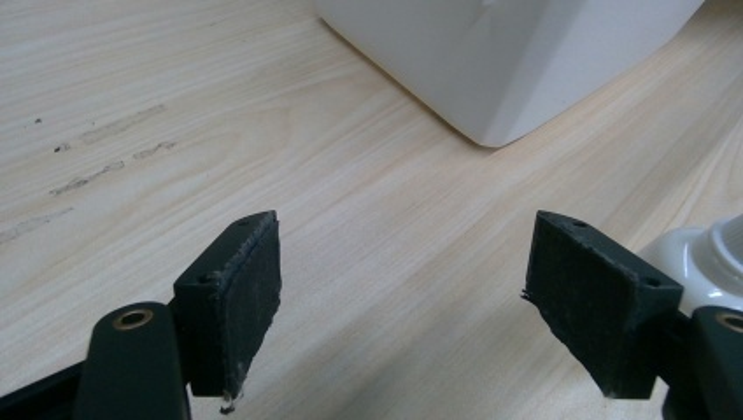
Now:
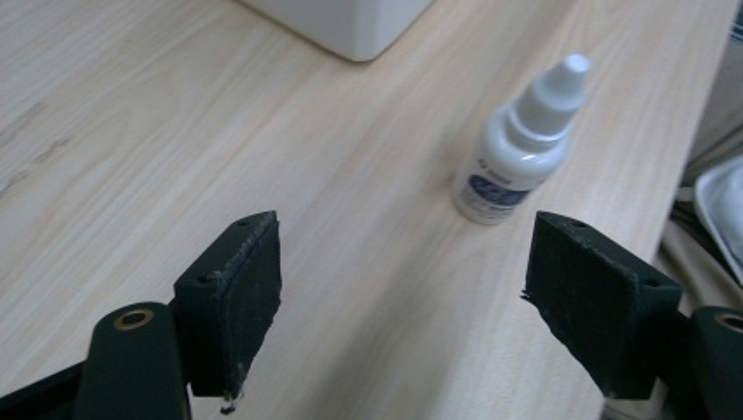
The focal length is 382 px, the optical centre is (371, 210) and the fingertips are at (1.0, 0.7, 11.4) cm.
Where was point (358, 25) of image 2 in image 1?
[501, 109]
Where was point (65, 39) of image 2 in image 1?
[207, 58]
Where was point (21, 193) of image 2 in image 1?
[111, 182]
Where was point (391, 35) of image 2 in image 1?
[524, 130]
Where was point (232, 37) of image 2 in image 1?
[358, 93]
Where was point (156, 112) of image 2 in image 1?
[267, 141]
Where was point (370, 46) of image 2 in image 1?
[504, 133]
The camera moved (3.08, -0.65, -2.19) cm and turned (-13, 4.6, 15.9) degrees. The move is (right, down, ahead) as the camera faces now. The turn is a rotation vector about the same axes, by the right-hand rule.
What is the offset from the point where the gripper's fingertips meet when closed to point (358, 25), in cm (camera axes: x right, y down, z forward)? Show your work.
In image 1: (501, 109)
Lens distortion: small
Without the rotation = (501, 109) rotated by (13, -4.6, -15.9) degrees = (432, -18)
Parallax in x = 432 - 358 = 74 px
Pixels from centre = 432 - 371 = 61 px
Depth = (focal length * move right - pixels from centre * move ahead) / parallax = (382 * 3.08 - 61 * (-2.19)) / 74 = (1176.56 - (-133.59)) / 74 = 1310.15 / 74 = 17.7 cm
Right of the camera = (x - centre x) * depth / focal length = (358 - 371) * 17.7 / 382 = -0.6 cm
Down from the camera = (y - centre y) * depth / focal length = (25 - 210) * 17.7 / 382 = -8.6 cm
From the fingertips = (right, down, depth) - fingertips = (-0.6, -8.6, 17.7) - (1.0, 0.7, 11.4) = (-1.6, -9.3, 6.3) cm
If I closed now, would that point be between the fingertips? no
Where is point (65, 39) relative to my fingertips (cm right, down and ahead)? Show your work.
In image 1: (207, 58)
Lens distortion: small
Without the rotation = (207, 58) rotated by (13, -4.6, -15.9) degrees = (93, 4)
Parallax in y = 4 - 39 = -35 px
Pixels from centre = 4 - 210 = -206 px
Depth = (focal length * move down - pixels from centre * move ahead) / parallax = (382 * (-0.65) - (-206) * (-2.19)) / (-35) = (-248.3 - 451.14) / (-35) = -699.44 / (-35) = 20.0 cm
Right of the camera ~ -16.2 cm
Down from the camera ~ -9.1 cm
From the fingertips = (right, down, depth) - fingertips = (-16.2, -9.1, 20.0) - (1.0, 0.7, 11.4) = (-17.2, -9.8, 8.6) cm
If I closed now, would that point be between the fingertips? no
